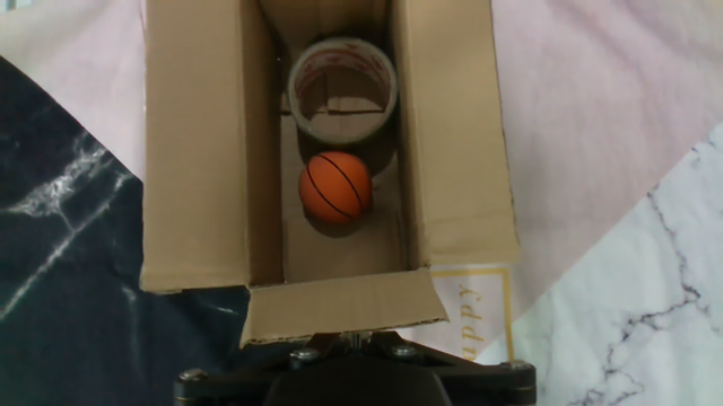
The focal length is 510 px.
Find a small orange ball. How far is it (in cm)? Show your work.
Position in the image: (334, 179)
Edge pixels: (299, 188), (371, 188)
Span in pixels = 371 − 299 = 72 px
Actual span ≈ 5.7 cm
Depth = focal length × actual span ÷ span in pixels = 510 × 5.7 ÷ 72 = 40.4 cm
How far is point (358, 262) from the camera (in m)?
0.436
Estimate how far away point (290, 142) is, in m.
0.454
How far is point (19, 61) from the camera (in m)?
0.451
